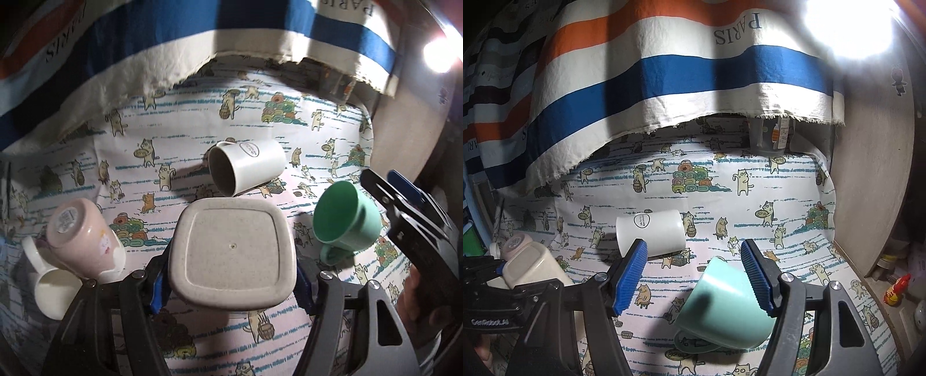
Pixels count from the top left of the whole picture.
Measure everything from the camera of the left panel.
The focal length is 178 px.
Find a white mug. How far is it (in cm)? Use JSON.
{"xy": [246, 166], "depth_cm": 24.6}
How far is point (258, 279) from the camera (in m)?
0.074
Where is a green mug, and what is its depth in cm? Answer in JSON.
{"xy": [345, 215], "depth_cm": 21.1}
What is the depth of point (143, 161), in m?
0.286
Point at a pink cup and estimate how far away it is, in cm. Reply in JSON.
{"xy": [82, 235], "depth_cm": 12.1}
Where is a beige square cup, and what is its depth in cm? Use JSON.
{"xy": [232, 254], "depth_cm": 8.2}
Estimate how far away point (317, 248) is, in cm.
23.3
